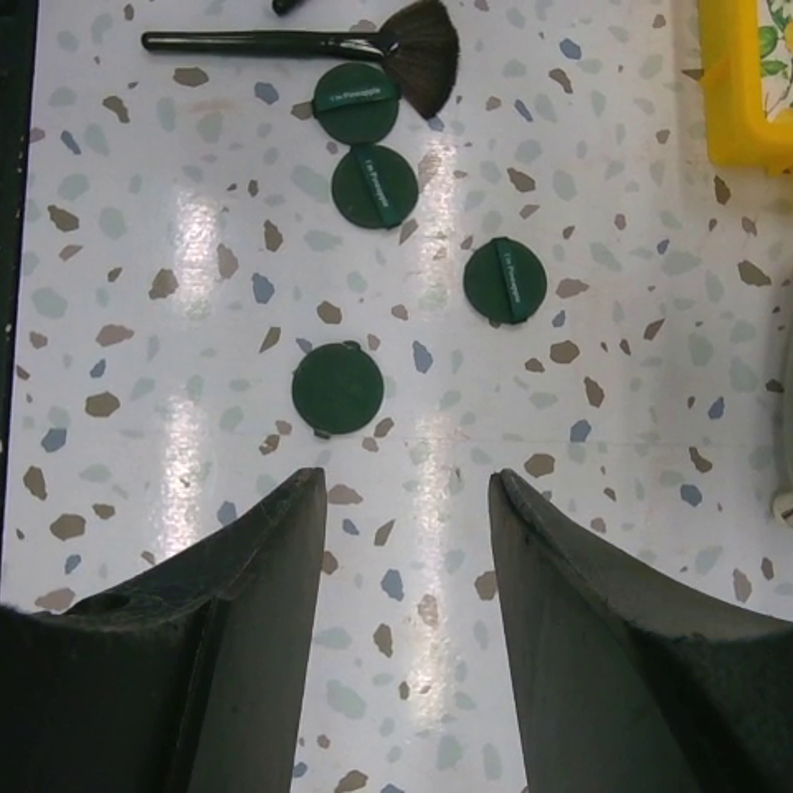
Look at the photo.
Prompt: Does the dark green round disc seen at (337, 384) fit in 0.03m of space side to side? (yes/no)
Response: No.

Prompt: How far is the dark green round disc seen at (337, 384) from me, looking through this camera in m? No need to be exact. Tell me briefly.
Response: That's 0.38m.

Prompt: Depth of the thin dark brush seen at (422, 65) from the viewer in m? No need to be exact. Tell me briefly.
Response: Around 0.39m.

